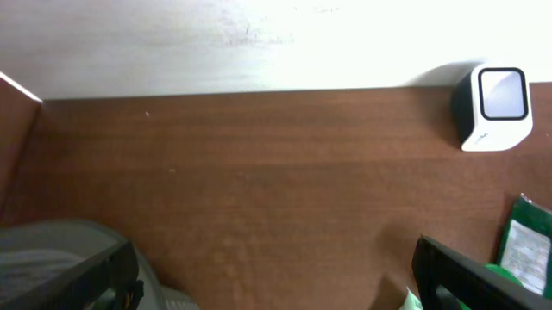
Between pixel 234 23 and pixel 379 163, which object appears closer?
pixel 234 23

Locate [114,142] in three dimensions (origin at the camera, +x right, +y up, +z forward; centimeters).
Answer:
(-29.1, 2.5, 50.1)

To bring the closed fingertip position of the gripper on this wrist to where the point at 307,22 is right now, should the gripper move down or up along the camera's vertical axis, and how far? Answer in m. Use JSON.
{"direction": "up", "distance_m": 0.226}

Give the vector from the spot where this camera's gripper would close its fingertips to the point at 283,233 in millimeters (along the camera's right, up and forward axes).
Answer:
(12, -86, 335)

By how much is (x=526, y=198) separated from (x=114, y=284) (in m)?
0.580

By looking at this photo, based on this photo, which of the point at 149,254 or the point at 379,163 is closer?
the point at 149,254

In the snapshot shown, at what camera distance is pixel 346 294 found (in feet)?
1.292

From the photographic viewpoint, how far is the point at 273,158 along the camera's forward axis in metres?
0.483

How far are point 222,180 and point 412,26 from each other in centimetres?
37.7

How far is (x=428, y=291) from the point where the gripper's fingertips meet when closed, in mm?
50

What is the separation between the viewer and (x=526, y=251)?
1.312 ft

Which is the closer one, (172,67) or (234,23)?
(234,23)

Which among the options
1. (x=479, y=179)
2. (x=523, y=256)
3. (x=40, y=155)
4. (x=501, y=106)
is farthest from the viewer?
(x=40, y=155)

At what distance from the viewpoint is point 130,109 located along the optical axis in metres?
0.530

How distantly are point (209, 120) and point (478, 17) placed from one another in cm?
45.2

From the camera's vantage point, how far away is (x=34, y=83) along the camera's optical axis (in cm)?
50.3

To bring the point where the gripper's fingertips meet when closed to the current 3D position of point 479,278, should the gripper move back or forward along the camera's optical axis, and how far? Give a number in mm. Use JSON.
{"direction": "back", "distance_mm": 28}

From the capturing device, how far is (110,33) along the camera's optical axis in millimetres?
409

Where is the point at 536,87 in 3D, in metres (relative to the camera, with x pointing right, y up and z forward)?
(0.505, 0.134, 0.536)

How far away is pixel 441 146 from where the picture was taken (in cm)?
48.7

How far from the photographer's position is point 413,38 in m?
0.430

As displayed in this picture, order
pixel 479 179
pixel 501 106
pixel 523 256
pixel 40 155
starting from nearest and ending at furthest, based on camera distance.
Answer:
1. pixel 523 256
2. pixel 501 106
3. pixel 479 179
4. pixel 40 155

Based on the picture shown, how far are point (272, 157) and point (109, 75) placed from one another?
0.322m

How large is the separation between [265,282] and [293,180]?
162 millimetres

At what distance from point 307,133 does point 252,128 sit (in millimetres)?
100

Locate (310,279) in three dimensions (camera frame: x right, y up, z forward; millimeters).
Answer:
(49, -178, 403)

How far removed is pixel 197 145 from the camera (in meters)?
0.497
